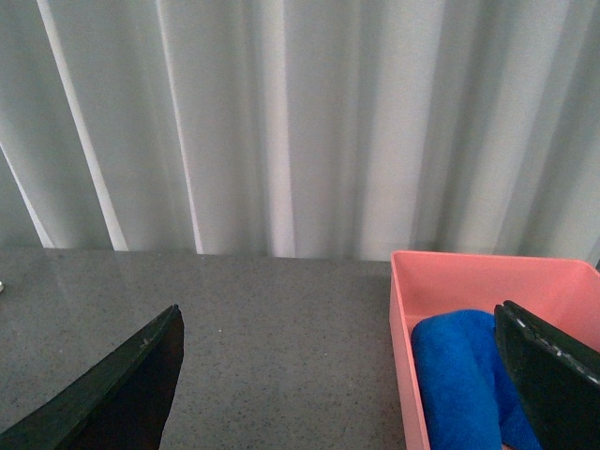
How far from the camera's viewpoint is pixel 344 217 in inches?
24.89

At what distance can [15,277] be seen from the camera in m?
0.617

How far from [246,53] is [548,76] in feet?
1.325

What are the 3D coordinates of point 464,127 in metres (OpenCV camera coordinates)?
(0.245, -0.153, 0.554)

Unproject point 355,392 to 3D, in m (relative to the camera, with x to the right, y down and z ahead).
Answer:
(0.061, 0.181, 0.412)

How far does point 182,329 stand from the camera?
0.100 metres

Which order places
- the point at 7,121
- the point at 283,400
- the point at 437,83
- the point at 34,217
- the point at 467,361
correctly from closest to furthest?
the point at 467,361, the point at 283,400, the point at 437,83, the point at 7,121, the point at 34,217

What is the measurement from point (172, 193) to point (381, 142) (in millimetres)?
361

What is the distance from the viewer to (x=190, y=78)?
0.518 metres

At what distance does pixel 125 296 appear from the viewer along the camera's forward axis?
0.568m

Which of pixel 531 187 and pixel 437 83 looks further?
pixel 531 187

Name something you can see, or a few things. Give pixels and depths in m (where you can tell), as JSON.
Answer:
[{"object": "towel", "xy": [459, 380], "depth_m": 0.332}, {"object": "bin", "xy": [487, 272]}]

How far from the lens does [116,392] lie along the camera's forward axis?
0.070 meters

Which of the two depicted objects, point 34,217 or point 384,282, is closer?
point 384,282

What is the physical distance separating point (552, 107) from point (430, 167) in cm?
17.8

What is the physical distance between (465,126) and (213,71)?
376 mm

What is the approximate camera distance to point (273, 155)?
573mm

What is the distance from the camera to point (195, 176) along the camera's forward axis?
0.588 meters
